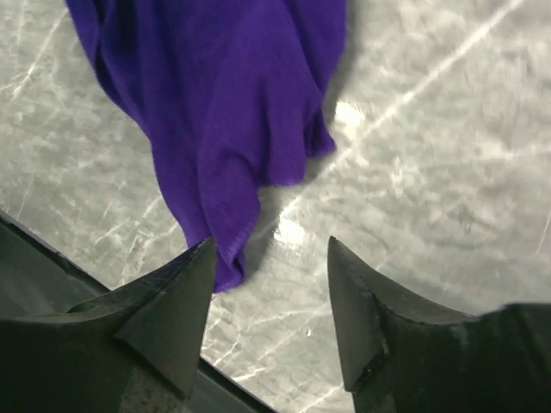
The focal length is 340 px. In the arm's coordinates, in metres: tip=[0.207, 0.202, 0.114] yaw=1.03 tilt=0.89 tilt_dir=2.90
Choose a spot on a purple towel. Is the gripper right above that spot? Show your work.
Purple towel: at (222, 79)
Going straight down, the gripper lands at: (325, 224)
Error right in the image ≈ -0.066 m
Error up in the image ≈ 0.102 m
Image right, in the arm's axes = (cos(yaw), sin(yaw)) = (cos(1.03), sin(1.03)) = (0.515, 0.857)
Image up, in the arm's axes = (-sin(yaw), cos(yaw)) = (-0.857, 0.515)
Move = error right × image right + error up × image up = -0.066 × (0.515, 0.857) + 0.102 × (-0.857, 0.515) = (-0.121, -0.004) m
Goal = tip + move = (0.207, 0.202) + (-0.121, -0.004) = (0.086, 0.198) m
Distance to move = √((-0.121)² + (-0.004)²) = 0.121 m
Lined up (within 0.02 m)? 0.121 ≥ 0.02, so no
